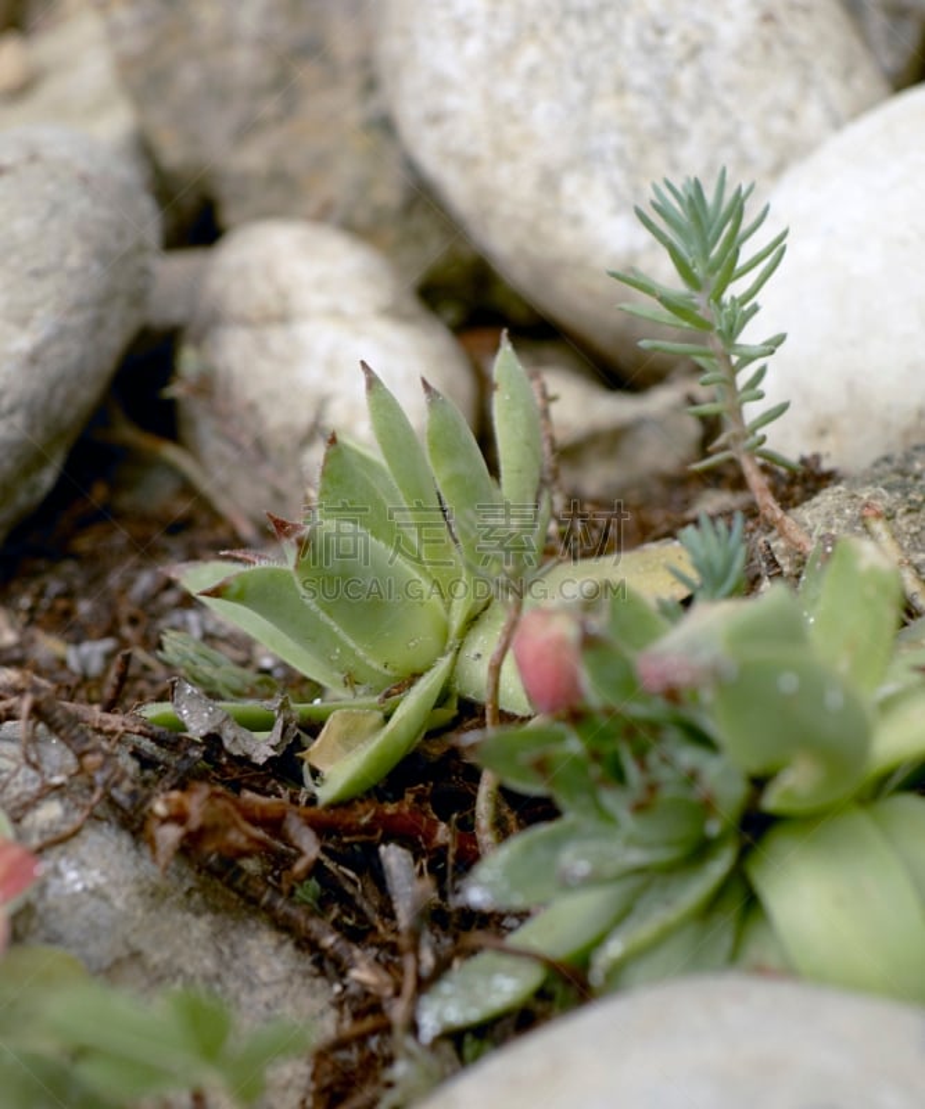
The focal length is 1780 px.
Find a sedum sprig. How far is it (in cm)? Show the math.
Position in the image: (719, 322)
Edge pixels: (685, 180), (802, 552)
Span in the image = sqrt((802 - 685)^2 + (552 - 180)^2) = 390 px
Real span ≈ 5.9 cm
Distance from the camera = focal length * real span / span in the image = 1780 * 5.9 / 390 = 26.9 cm
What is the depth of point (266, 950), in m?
0.236
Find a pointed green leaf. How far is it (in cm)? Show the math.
Position in the image: (522, 973)
Edge pixels: (419, 1032), (644, 879)
Span in the image = sqrt((644 - 419)^2 + (1032 - 879)^2) = 272 px
Real span ≈ 3.2 cm
Distance from the camera = focal length * real span / span in the image = 1780 * 3.2 / 272 = 20.9 cm
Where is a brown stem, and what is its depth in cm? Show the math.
Position in the image: (493, 722)
Edge pixels: (481, 853), (515, 589)
Span in the image = sqrt((515 - 481)^2 + (853 - 589)^2) = 266 px
Real span ≈ 3.6 cm
Distance from the camera = focal length * real span / span in the image = 1780 * 3.6 / 266 = 24.1 cm
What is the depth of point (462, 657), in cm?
26.8
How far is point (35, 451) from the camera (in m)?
0.372
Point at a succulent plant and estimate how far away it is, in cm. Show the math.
Position in the image: (408, 580)
Edge pixels: (250, 725), (541, 451)
Span in the image = sqrt((541 - 250)^2 + (725 - 451)^2) = 400 px
Real span ≈ 6.0 cm
Distance from the camera = focal length * real span / span in the image = 1780 * 6.0 / 400 = 26.7 cm
